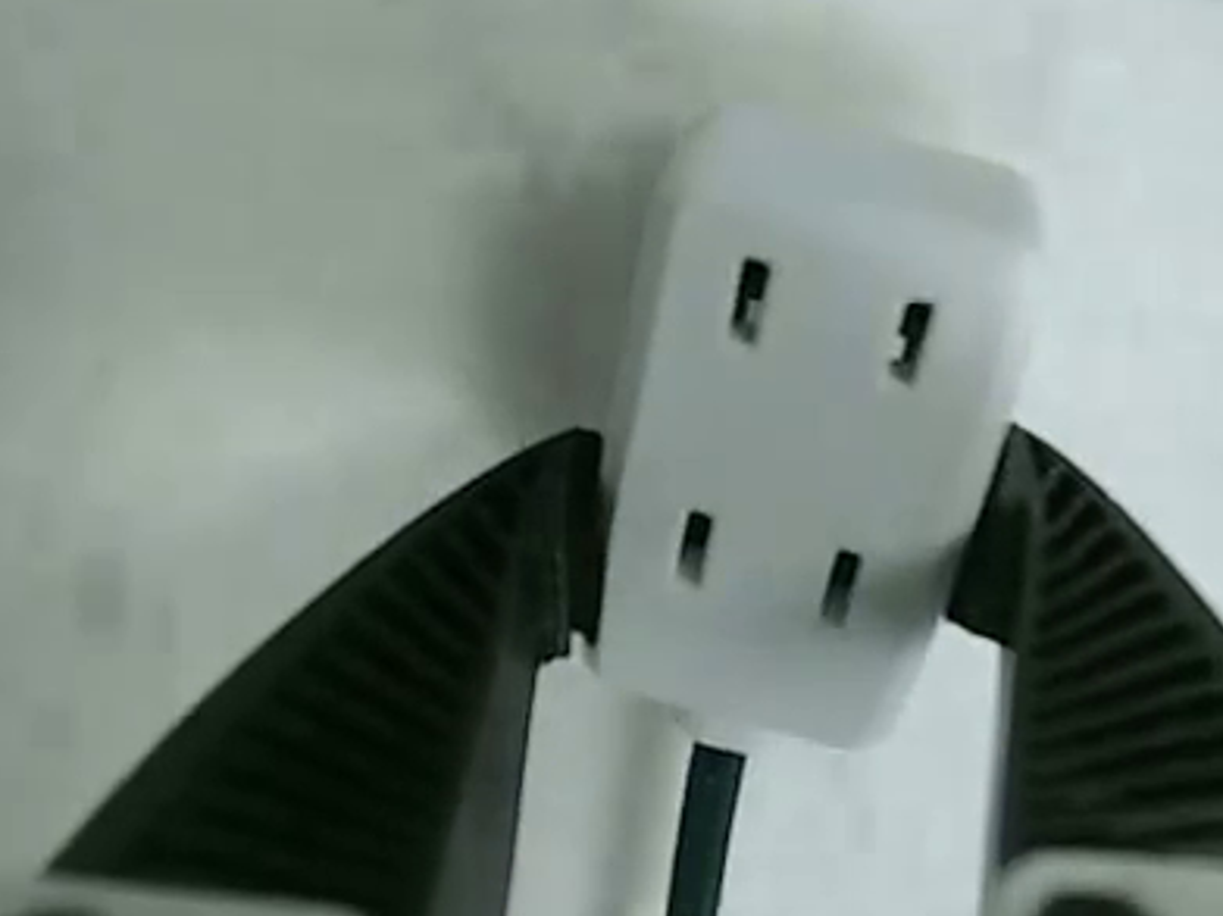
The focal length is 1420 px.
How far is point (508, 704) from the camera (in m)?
0.106
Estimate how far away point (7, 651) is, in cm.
16.5
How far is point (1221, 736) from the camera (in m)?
0.094
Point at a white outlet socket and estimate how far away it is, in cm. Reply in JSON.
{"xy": [821, 414], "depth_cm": 11.9}
